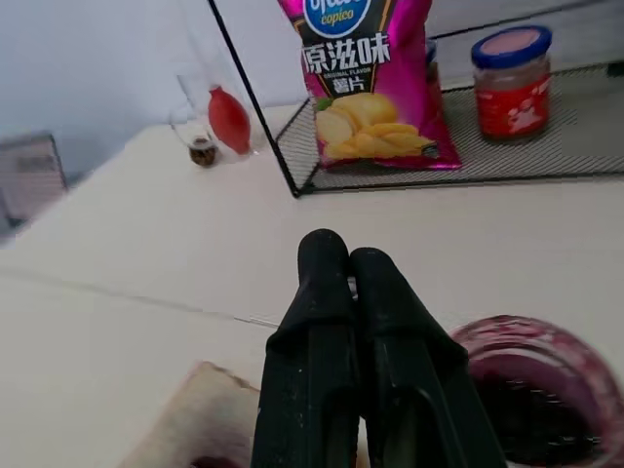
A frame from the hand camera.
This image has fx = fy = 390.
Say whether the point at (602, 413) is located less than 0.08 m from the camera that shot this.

No.

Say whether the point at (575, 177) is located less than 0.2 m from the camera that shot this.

No.

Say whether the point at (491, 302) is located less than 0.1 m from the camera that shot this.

No.

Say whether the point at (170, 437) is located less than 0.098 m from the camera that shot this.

No.

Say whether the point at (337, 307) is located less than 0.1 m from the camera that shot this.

Yes.

